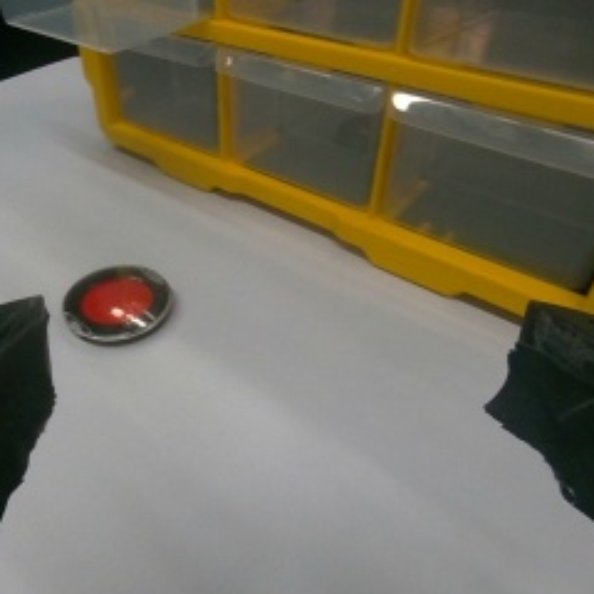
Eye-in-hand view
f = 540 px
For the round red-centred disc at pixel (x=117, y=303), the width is 5.9 cm.
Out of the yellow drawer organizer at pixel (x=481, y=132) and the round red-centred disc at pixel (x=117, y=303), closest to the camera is the yellow drawer organizer.
